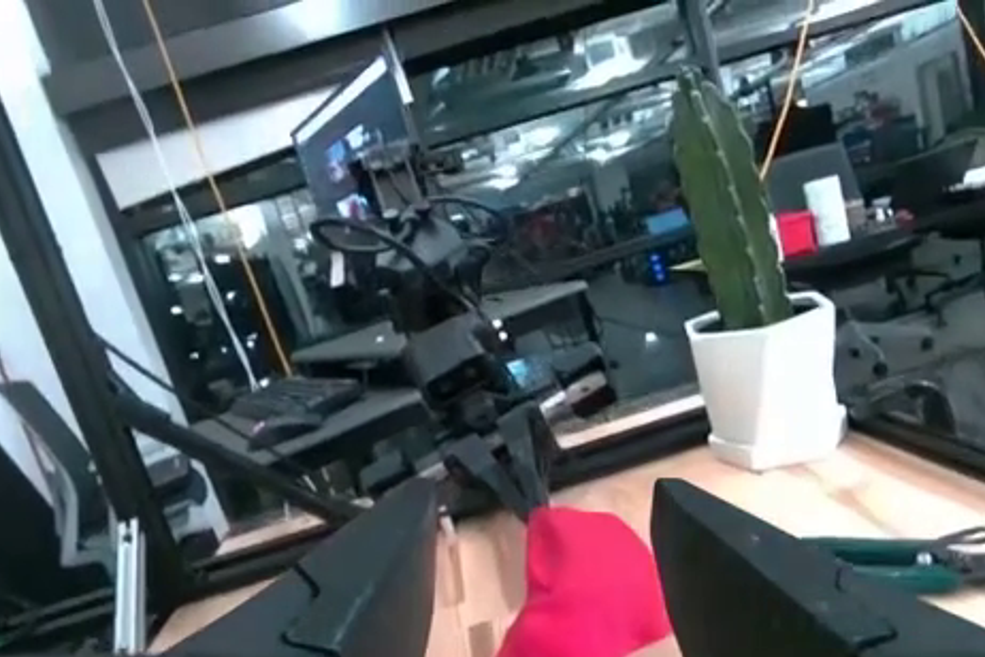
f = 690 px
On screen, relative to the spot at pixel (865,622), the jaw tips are higher.
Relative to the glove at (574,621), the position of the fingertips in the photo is higher.
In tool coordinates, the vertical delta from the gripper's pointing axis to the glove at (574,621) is 187 mm down.
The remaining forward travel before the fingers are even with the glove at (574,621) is 197 mm.
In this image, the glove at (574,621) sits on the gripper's right.
